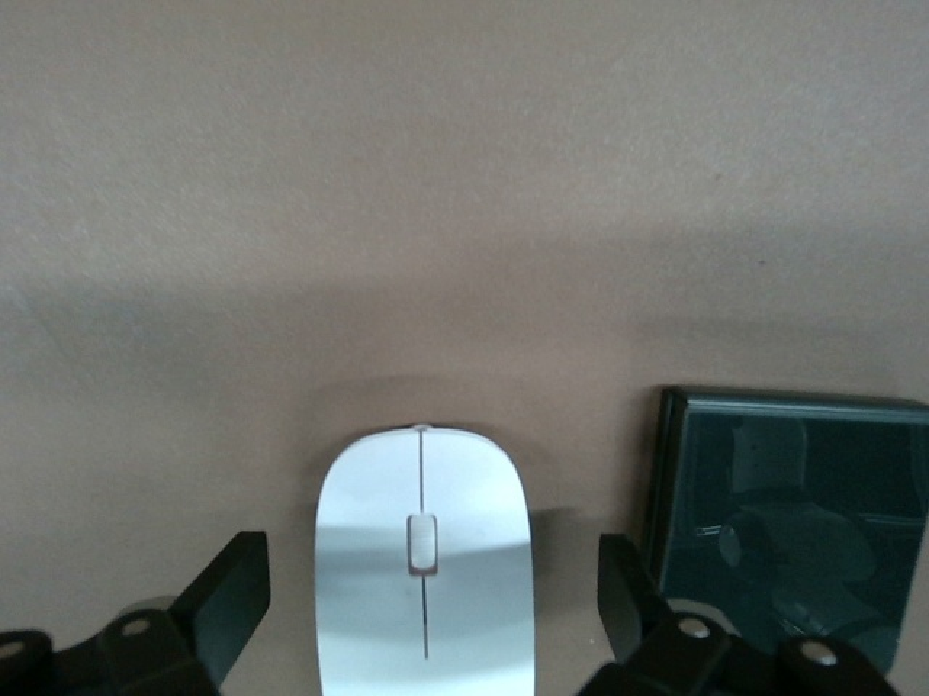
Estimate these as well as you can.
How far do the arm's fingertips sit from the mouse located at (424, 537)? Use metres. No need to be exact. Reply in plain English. The mouse located at (424, 537) lies roughly 0.03 metres from the fingertips.
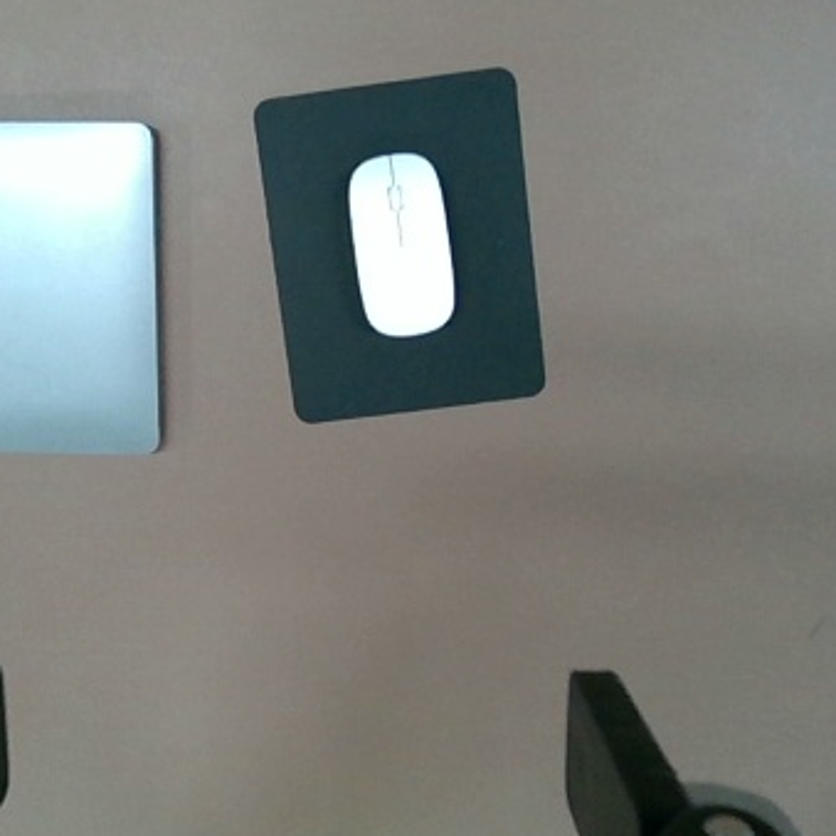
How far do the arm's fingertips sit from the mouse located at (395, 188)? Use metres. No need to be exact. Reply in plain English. The mouse located at (395, 188) lies roughly 0.45 metres from the fingertips.
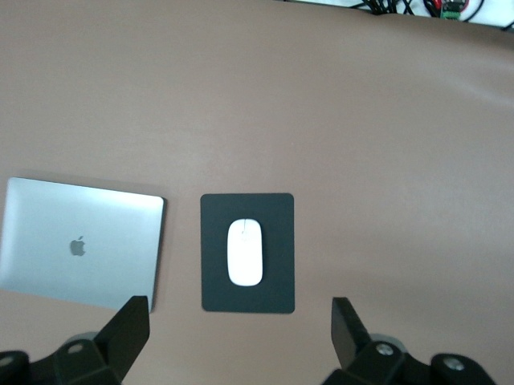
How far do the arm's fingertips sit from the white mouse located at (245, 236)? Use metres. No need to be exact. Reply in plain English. The white mouse located at (245, 236) lies roughly 0.35 metres from the fingertips.
